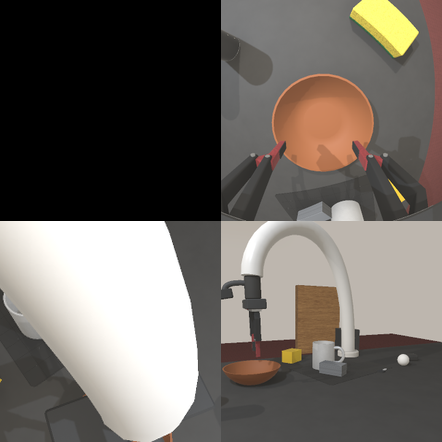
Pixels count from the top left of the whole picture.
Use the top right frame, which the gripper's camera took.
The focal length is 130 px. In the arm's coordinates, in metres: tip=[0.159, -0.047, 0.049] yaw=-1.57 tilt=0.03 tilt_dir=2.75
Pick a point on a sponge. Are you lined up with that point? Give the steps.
Sponge: at (385, 25)
Spot straight below the gripper: (319, 126)
Offset right in the image ≈ 0.104 m
Offset up in the image ≈ 0.170 m
Image right, in the arm's axes = (cos(yaw), sin(yaw)) = (cos(-1.57), sin(-1.57)) = (0.001, -1.000)
Image up, in the arm's axes = (-sin(yaw), cos(yaw)) = (1.000, 0.001)
Move = offset right × image right + offset up × image up = 0.104 × (0.001, -1.000) + 0.170 × (1.000, 0.001) = (0.170, -0.104) m
Target = tip + move = (0.159, -0.047) + (0.170, -0.104) = (0.329, -0.151) m
Distance to move = √(0.170² + (-0.104)²) = 0.199 m
Lined up (within 0.02 m)? 0.199 ≥ 0.02, so no
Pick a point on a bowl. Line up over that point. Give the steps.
Bowl: at (322, 121)
Spot straight below the gripper: (319, 126)
Offset right in the image ≈ 0.004 m
Offset up in the image ≈ 0.008 m
Image right, in the arm's axes = (cos(yaw), sin(yaw)) = (cos(-1.57), sin(-1.57)) = (0.001, -1.000)
Image up, in the arm's axes = (-sin(yaw), cos(yaw)) = (1.000, 0.001)
Move = offset right × image right + offset up × image up = 0.004 × (0.001, -1.000) + 0.008 × (1.000, 0.001) = (0.008, -0.004) m
Target = tip + move = (0.159, -0.047) + (0.008, -0.004) = (0.167, -0.051) m
Distance to move = √(0.008² + (-0.004)²) = 0.009 m
Already lined up (within 0.02 m)? 0.009 < 0.02, so yes
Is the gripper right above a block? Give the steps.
Block: at (315, 213)
Spot straight below the gripper: (319, 126)
Offset right in the image ≈ -0.007 m
Offset up in the image ≈ -0.200 m
Image right, in the arm's axes = (cos(yaw), sin(yaw)) = (cos(-1.57), sin(-1.57)) = (0.001, -1.000)
Image up, in the arm's axes = (-sin(yaw), cos(yaw)) = (1.000, 0.001)
Move = offset right × image right + offset up × image up = -0.007 × (0.001, -1.000) + (-0.200) × (1.000, 0.001) = (-0.200, 0.007) m
Target = tip + move = (0.159, -0.047) + (-0.200, 0.007) = (-0.041, -0.040) m
Distance to move = √((-0.200)² + 0.007²) = 0.200 m
Lined up (within 0.02 m)? 0.200 ≥ 0.02, so no
